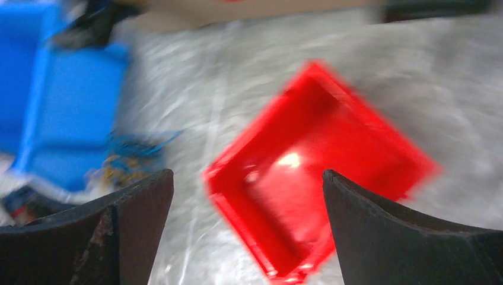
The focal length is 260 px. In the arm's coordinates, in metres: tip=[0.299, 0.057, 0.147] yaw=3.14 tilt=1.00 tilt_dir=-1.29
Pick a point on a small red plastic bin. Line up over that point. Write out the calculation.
Small red plastic bin: pixel (318, 132)
Spot straight below the gripper: (304, 167)
Error right in the picture: about 0.016 m
Error up in the picture: about 0.037 m
Picture right, in the arm's axes = (cos(yaw), sin(yaw)) = (cos(3.14), sin(3.14)) = (-1.000, 0.002)
Picture up, in the arm's axes = (-sin(yaw), cos(yaw)) = (-0.002, -1.000)
Move = error right * picture right + error up * picture up = 0.016 * (-1.000, 0.002) + 0.037 * (-0.002, -1.000) = (-0.016, -0.037) m
Target = tip + move = (0.299, 0.057) + (-0.016, -0.037) = (0.283, 0.020) m
Distance to move = sqrt((-0.016)^2 + (-0.037)^2) = 0.040 m
Already lined up (within 0.02 m)? 0.040 >= 0.02, so no
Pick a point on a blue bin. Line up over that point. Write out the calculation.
Blue bin: pixel (60, 84)
Spot straight below the gripper: (304, 167)
Error right in the picture: about -0.283 m
Error up in the picture: about 0.102 m
Picture right, in the arm's axes = (cos(yaw), sin(yaw)) = (cos(3.14), sin(3.14)) = (-1.000, 0.002)
Picture up, in the arm's axes = (-sin(yaw), cos(yaw)) = (-0.002, -1.000)
Move = error right * picture right + error up * picture up = -0.283 * (-1.000, 0.002) + 0.102 * (-0.002, -1.000) = (0.283, -0.103) m
Target = tip + move = (0.299, 0.057) + (0.283, -0.103) = (0.582, -0.046) m
Distance to move = sqrt(0.283^2 + (-0.103)^2) = 0.301 m
Already lined up (within 0.02 m)? 0.301 >= 0.02, so no
